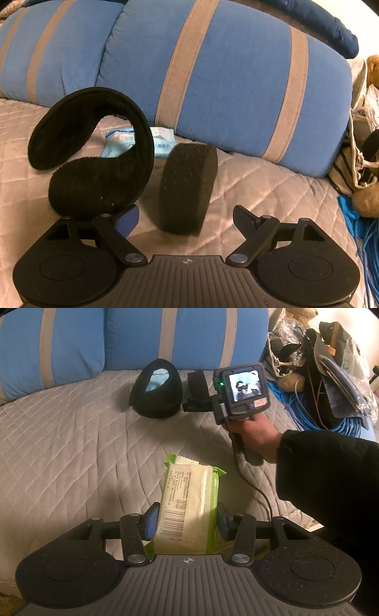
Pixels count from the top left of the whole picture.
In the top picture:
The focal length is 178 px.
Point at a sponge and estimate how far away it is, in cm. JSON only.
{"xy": [188, 187], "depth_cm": 16.3}
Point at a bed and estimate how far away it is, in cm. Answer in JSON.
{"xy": [272, 189], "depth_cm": 24.9}
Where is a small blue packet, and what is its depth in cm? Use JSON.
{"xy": [159, 139], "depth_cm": 28.8}
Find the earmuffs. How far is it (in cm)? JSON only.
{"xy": [94, 151], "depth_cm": 25.0}
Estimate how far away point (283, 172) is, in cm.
30.6
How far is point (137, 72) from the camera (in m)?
0.296
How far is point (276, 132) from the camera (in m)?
0.305
